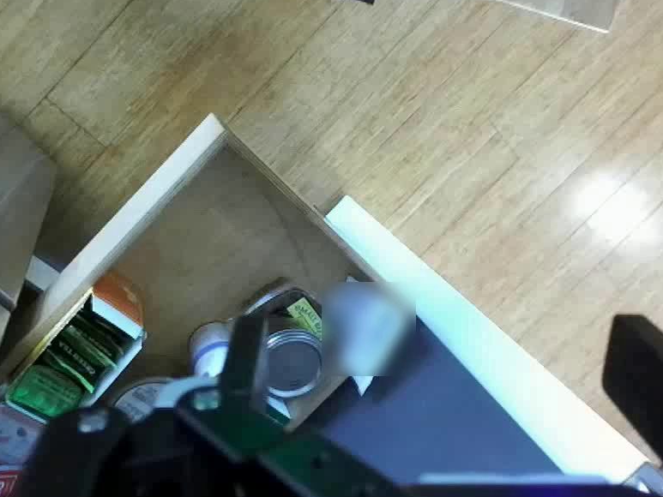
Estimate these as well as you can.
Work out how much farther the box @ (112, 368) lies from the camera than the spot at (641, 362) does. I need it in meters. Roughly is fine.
Around 0.52 meters deeper.

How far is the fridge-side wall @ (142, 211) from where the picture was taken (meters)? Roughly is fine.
Its depth is about 0.69 meters.

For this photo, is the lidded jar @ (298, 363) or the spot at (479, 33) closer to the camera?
The lidded jar @ (298, 363) is closer to the camera.

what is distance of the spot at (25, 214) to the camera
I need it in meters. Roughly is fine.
Maybe 0.85 meters.

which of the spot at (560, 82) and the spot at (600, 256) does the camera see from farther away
That's the spot at (600, 256).

